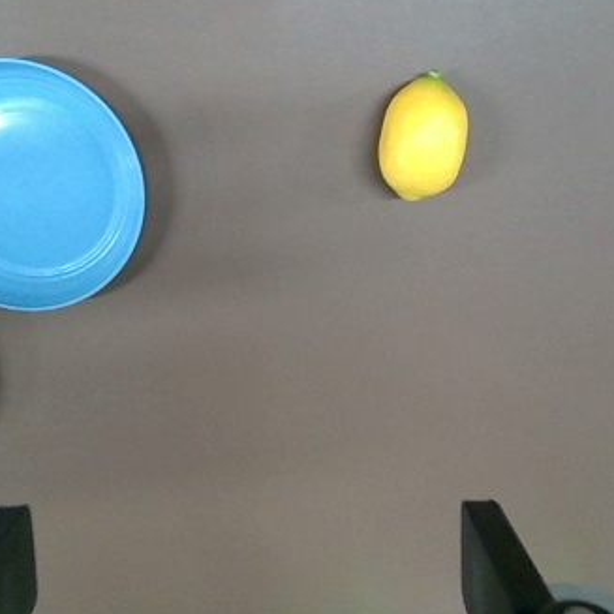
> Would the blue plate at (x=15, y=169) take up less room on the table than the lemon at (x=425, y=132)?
No
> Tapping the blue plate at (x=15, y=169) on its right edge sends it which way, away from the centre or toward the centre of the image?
Away from the centre
